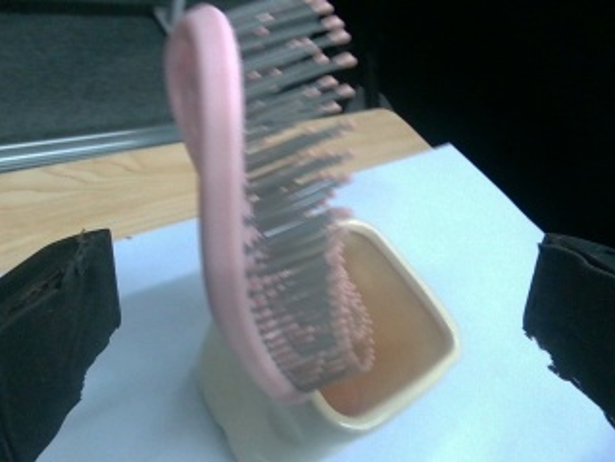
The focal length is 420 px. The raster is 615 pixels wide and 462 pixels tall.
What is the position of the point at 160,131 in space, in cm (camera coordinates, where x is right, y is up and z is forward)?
(-45.0, 30.2, 124.7)

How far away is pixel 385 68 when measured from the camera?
135.7 cm

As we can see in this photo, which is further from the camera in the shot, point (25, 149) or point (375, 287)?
point (25, 149)

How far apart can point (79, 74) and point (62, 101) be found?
14.9 centimetres

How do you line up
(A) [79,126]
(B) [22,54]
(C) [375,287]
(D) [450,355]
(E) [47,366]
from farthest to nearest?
(B) [22,54] > (A) [79,126] > (C) [375,287] > (D) [450,355] > (E) [47,366]

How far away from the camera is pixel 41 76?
1.208m

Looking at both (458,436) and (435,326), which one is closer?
(435,326)

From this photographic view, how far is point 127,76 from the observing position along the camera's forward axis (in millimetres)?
1346

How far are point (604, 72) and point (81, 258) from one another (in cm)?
99.0

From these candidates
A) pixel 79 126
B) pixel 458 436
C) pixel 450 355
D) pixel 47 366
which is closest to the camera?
pixel 47 366

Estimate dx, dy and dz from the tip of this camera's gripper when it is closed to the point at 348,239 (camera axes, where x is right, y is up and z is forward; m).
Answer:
(0.017, 0.003, 0.093)

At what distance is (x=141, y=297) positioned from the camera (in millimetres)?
254

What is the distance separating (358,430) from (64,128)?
1.257 meters

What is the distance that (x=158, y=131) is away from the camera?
124.4 cm

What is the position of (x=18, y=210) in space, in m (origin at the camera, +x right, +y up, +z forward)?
(-0.203, 0.014, 0.279)

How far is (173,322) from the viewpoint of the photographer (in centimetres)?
25.2

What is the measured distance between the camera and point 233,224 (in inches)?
2.84

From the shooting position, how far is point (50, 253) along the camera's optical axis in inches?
2.89

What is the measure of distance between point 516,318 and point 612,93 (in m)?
0.670

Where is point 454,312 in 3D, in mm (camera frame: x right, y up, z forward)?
(119, -66, 346)

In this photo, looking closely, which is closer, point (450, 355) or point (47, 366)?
point (47, 366)

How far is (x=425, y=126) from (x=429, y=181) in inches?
35.07

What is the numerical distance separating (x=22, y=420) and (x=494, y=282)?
39.1cm

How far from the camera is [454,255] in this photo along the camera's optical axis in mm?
389

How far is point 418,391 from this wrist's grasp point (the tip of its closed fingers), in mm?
79

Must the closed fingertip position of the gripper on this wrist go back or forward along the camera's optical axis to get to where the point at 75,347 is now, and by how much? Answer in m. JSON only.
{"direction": "back", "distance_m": 0.042}

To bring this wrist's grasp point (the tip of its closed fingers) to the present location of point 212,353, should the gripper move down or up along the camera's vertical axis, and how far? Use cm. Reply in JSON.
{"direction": "down", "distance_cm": 5.1}
